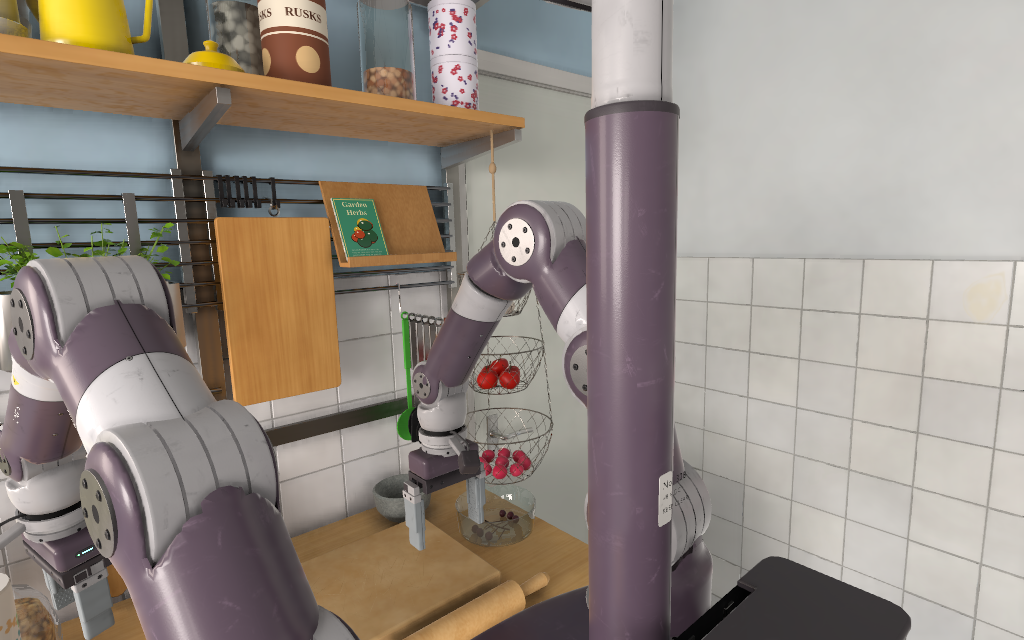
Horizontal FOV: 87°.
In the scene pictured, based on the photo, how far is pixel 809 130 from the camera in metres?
1.558

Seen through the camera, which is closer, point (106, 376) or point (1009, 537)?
point (106, 376)

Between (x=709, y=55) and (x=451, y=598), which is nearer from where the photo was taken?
(x=451, y=598)

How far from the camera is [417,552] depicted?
3.660ft

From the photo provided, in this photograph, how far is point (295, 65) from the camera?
0.906 metres

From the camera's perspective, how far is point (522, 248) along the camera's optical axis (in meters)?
0.581

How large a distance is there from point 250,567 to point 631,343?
0.851 feet

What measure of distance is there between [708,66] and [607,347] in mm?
1779

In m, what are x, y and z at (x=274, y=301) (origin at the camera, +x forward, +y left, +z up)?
(1.101, 0.483, 0.038)

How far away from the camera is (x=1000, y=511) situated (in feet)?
4.368

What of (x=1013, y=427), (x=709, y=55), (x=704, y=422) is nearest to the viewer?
(x=1013, y=427)

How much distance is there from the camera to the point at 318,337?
1.168 meters

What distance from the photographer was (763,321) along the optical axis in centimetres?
171.9

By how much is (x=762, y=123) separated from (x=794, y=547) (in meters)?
1.337

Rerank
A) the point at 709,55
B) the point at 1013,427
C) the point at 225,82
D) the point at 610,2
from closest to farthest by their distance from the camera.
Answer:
1. the point at 610,2
2. the point at 225,82
3. the point at 1013,427
4. the point at 709,55

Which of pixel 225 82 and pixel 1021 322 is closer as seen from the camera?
pixel 225 82

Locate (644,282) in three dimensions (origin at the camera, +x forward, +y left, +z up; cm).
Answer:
(29.5, -7.2, 2.0)

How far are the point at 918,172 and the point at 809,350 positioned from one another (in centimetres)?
54.7

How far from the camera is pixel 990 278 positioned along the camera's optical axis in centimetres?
129.2

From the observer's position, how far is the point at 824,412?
5.292 ft

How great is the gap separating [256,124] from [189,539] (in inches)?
38.77

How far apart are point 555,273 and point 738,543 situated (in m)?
1.716

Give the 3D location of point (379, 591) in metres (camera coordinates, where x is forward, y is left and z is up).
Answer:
(0.995, 0.243, -0.499)
